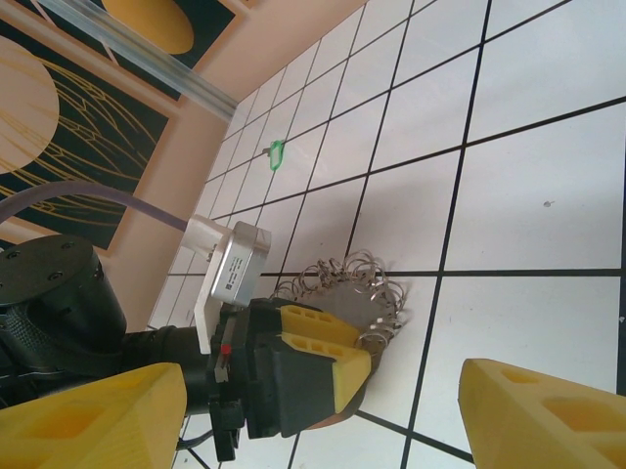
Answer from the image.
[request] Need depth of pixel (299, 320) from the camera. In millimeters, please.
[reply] 269 mm
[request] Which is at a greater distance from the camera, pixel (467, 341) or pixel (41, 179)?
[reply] Pixel (41, 179)
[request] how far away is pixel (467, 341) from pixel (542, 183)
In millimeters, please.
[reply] 103 mm
